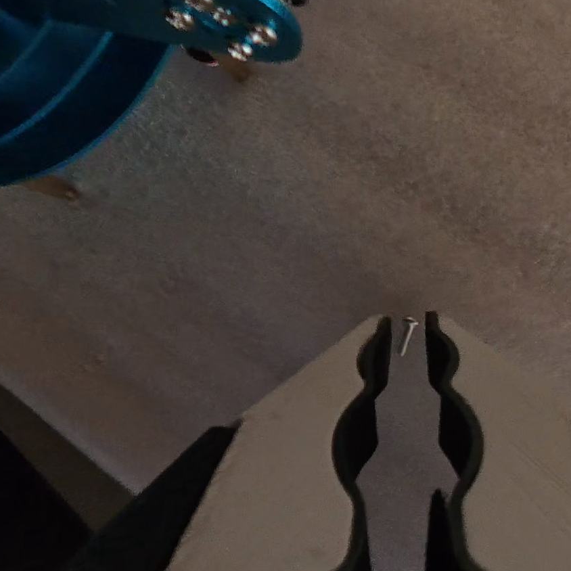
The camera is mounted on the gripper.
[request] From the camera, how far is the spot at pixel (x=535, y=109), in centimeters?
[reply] It's about 15.1 centimeters away.
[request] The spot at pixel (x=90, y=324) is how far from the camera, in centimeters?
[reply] Roughly 20.6 centimeters.
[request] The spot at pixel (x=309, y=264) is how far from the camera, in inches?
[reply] It's roughly 6.9 inches from the lens.
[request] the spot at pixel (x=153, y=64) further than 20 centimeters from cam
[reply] Nope.
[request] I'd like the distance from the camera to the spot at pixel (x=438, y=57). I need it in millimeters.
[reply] The depth is 165 millimeters.
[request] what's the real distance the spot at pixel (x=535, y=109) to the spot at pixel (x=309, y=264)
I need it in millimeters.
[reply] Estimated: 79 millimeters.
